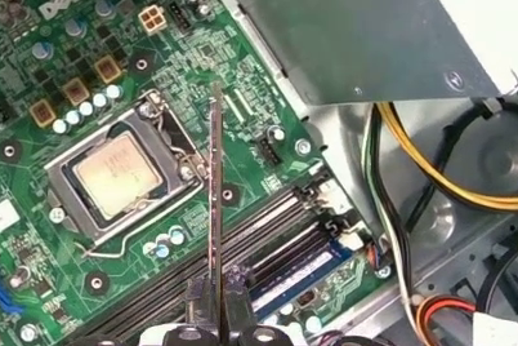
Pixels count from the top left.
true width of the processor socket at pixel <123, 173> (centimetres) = 4.6
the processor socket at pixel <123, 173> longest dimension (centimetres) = 6.7
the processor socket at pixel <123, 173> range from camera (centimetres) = 24.0
